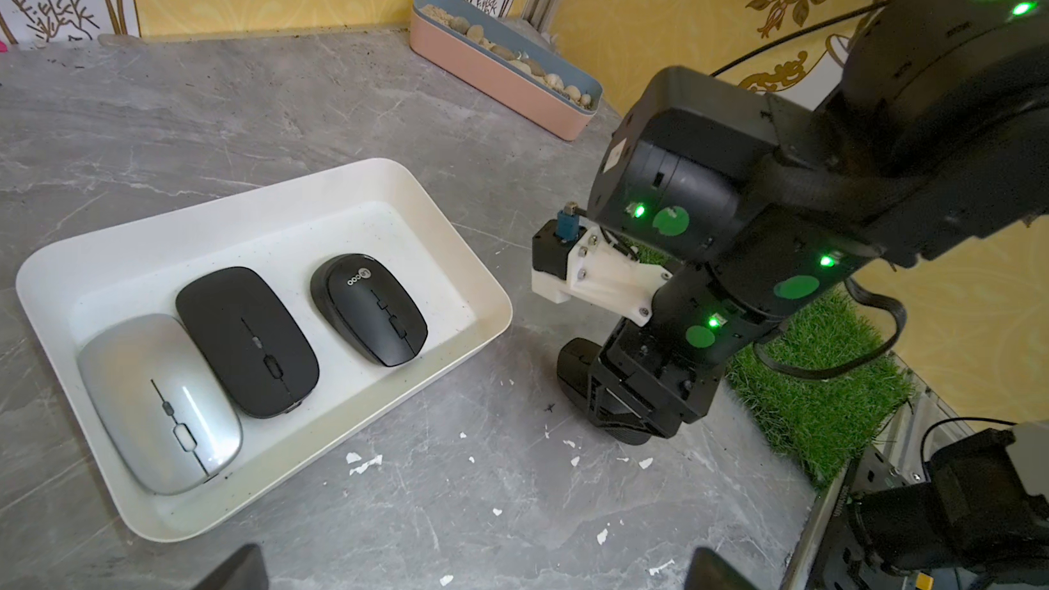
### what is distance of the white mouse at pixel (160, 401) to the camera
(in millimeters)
Estimated at 245 mm.

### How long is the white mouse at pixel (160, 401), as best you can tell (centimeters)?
10.7 cm or so.

